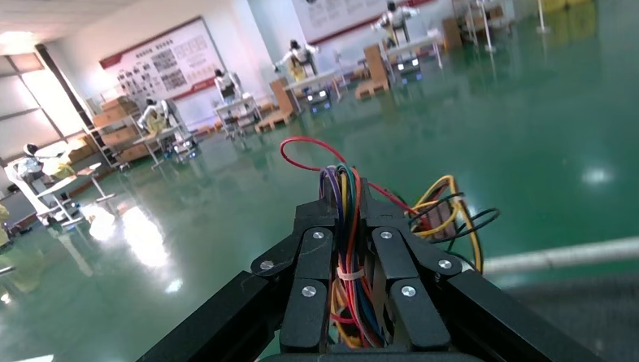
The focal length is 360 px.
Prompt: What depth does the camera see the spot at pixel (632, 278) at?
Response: 59.1 cm, roughly.

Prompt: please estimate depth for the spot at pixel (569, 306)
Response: 59.3 cm or so.

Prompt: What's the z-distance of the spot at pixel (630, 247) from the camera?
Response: It's 56.1 cm away.

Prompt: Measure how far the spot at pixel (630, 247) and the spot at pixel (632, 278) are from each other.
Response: That's roughly 7.2 cm.

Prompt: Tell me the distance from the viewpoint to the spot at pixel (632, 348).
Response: The camera is 48.8 cm from the spot at pixel (632, 348).

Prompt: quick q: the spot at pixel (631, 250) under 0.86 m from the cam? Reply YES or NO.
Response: YES

